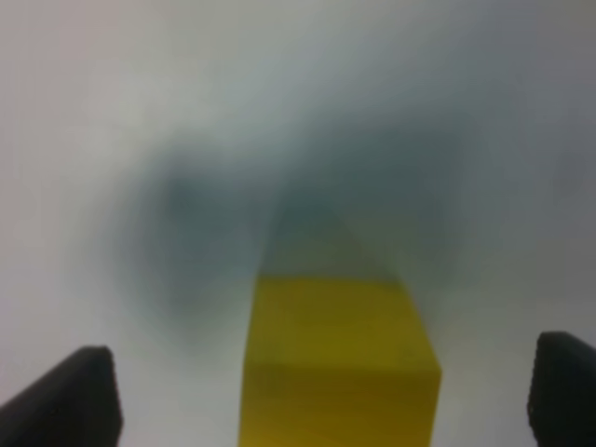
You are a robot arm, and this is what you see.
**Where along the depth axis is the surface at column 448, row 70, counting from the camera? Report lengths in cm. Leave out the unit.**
13.6

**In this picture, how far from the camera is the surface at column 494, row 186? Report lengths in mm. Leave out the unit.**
144

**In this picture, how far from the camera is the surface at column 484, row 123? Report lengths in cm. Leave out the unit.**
14.0

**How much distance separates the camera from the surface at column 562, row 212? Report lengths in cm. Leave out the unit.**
14.7

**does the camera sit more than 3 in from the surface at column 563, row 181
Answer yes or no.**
Yes.

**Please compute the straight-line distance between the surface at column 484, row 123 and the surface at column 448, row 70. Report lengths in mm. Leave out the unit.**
16

